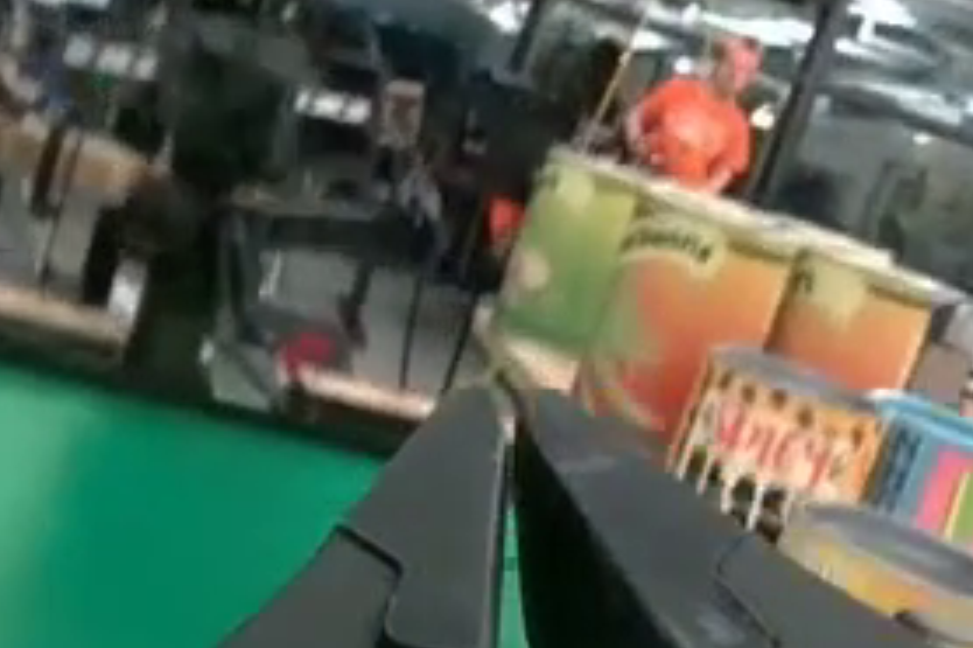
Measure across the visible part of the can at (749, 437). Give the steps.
Real size ≈ 6.0 cm
Endpoints: (686, 409), (864, 489)
Size in pixels = √((864 - 686)² + (489 - 409)²) = 195 px
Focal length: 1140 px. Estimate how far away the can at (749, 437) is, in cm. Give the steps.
Depth = focal length · real size / size in pixels = 1140 · 6.0 / 195 = 35.1 cm
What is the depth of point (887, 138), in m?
5.223
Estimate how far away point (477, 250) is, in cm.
493.7
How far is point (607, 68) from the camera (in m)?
4.835
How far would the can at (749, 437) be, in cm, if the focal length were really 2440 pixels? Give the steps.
Depth = focal length · real size / size in pixels = 2440 · 6.0 / 195 = 75.1 cm
